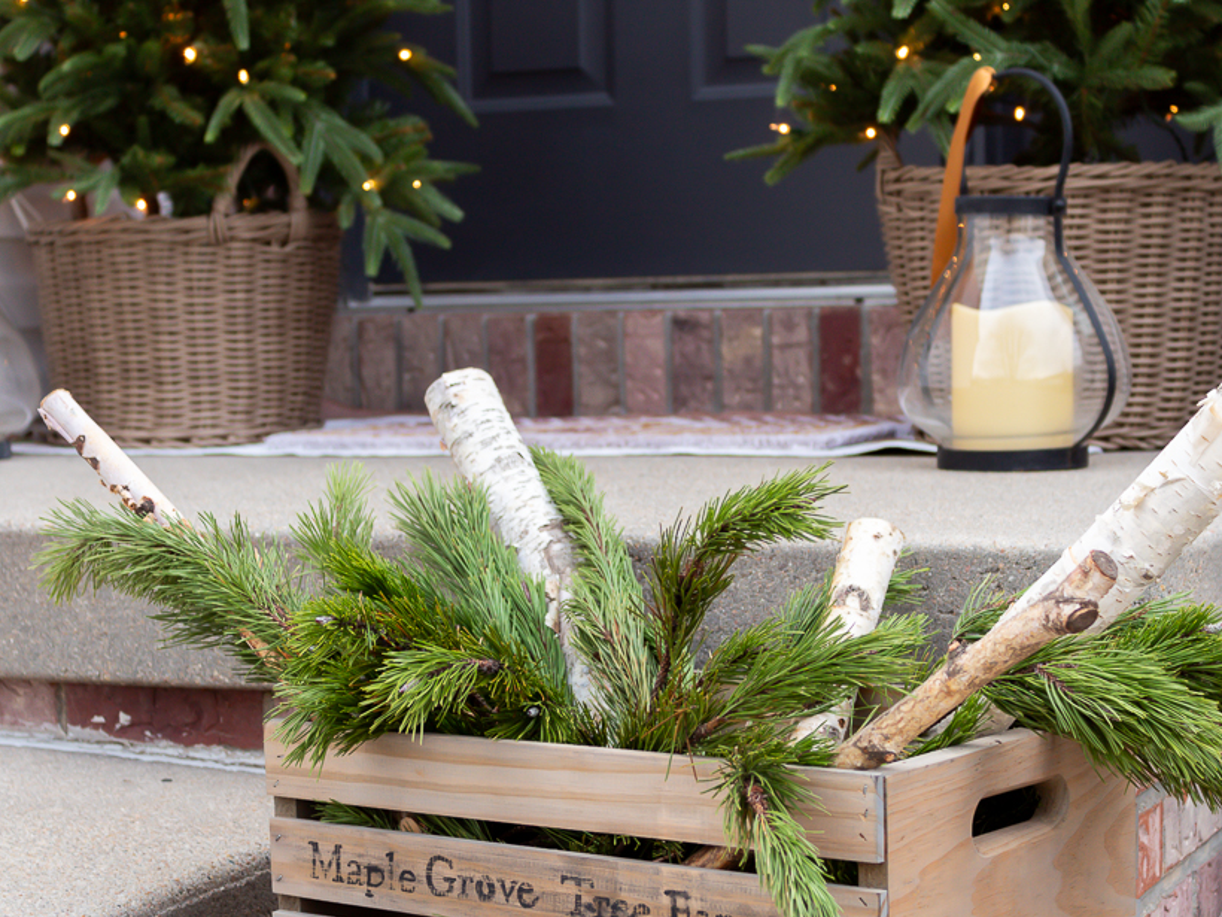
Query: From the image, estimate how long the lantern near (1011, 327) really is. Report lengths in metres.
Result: 0.39 m.
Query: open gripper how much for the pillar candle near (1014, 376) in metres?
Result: 0.12 m.
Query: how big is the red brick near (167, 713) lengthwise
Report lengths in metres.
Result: 0.19 m.
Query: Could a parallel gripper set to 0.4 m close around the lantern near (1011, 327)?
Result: Yep.
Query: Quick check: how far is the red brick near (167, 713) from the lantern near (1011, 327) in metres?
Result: 0.89 m.
